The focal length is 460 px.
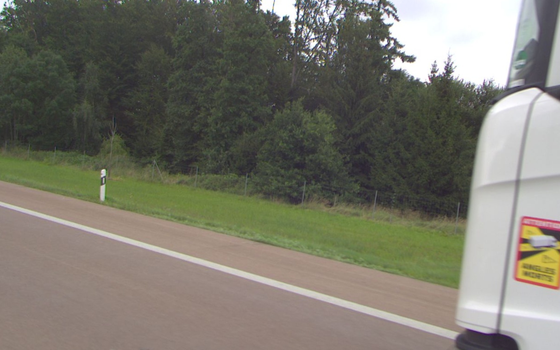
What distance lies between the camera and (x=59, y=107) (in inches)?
2405

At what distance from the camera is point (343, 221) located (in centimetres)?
2382

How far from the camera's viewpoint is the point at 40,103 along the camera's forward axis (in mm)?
63694

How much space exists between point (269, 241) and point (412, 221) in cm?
2257

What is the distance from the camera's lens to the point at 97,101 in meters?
65.3

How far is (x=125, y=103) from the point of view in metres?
65.9

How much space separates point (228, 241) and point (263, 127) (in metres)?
39.3

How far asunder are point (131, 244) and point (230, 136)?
38924 mm

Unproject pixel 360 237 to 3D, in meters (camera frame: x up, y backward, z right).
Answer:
(-2.47, -18.41, 3.29)

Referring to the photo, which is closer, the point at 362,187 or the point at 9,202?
the point at 9,202

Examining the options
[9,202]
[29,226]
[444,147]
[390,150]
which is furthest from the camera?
[390,150]

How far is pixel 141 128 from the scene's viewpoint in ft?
212

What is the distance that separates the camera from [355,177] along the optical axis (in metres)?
40.0

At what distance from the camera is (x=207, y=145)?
51.9m

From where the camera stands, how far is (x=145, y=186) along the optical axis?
33.9 metres

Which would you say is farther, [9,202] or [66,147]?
[66,147]

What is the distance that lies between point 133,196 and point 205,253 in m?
18.3

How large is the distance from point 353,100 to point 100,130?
38.3 metres

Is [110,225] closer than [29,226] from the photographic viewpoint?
No

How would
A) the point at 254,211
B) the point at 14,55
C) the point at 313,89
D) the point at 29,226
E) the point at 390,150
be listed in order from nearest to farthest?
the point at 29,226 → the point at 254,211 → the point at 390,150 → the point at 313,89 → the point at 14,55

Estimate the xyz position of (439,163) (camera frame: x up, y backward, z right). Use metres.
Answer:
(0.85, -34.98, 12.56)

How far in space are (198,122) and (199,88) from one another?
406 cm

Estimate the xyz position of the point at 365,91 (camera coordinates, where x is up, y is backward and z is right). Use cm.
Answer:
(788, -4423, 844)
